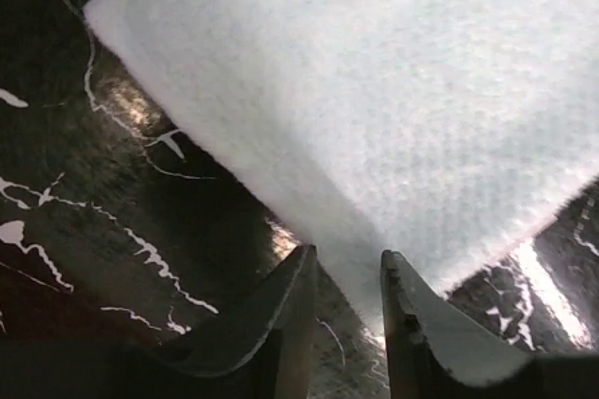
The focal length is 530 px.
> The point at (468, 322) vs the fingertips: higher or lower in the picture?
The point at (468, 322) is lower in the picture.
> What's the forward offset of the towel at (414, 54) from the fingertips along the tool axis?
The towel is 3.7 centimetres ahead.
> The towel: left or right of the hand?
Right, no doubt.
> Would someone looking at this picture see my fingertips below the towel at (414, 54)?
Yes.
